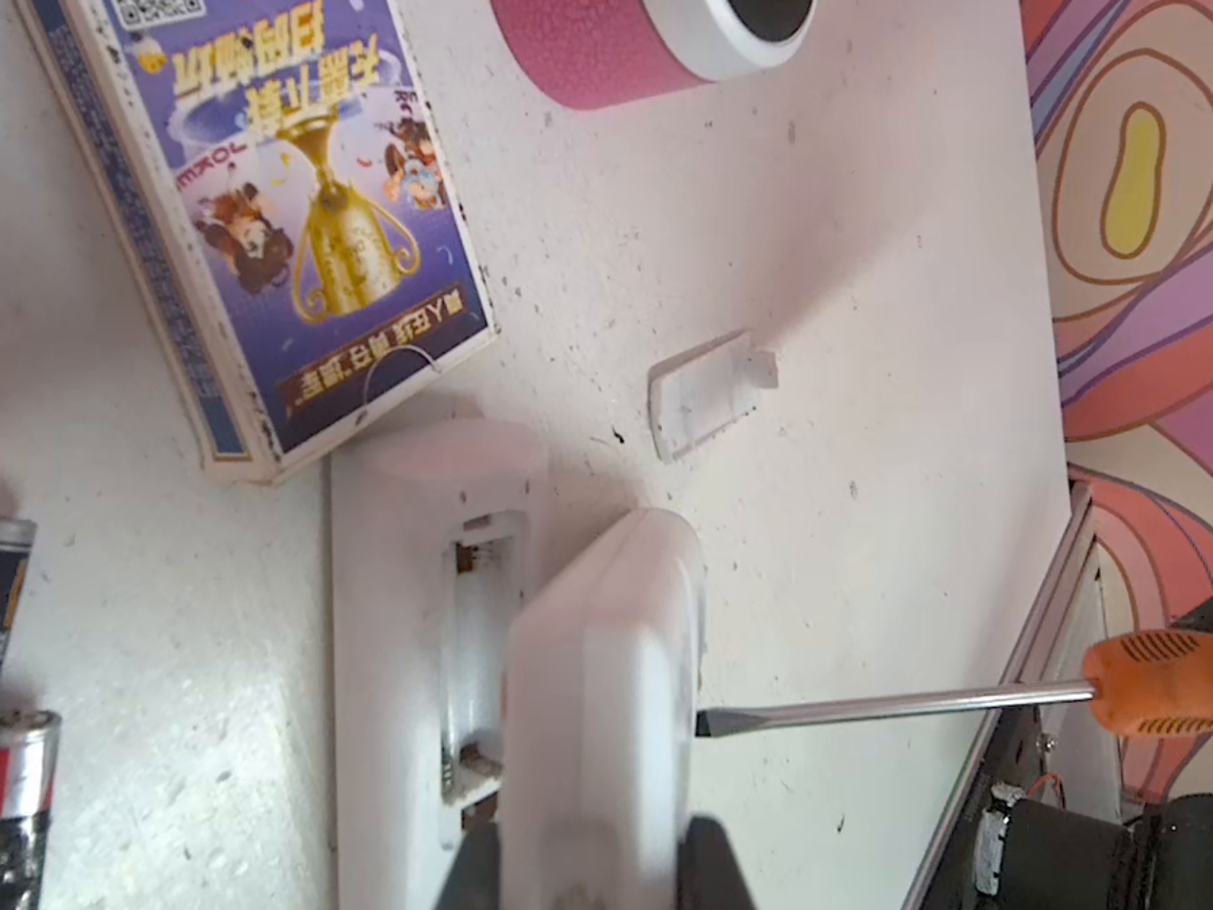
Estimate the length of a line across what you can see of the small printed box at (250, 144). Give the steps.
Real size ≈ 5.9 cm
Opposite edges: (107, 204), (416, 76)
Size in pixels = sqrt((416 - 107)^2 + (204 - 76)^2) = 334 px
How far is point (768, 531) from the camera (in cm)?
31.5
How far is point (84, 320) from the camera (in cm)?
14.7
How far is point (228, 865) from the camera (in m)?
0.165
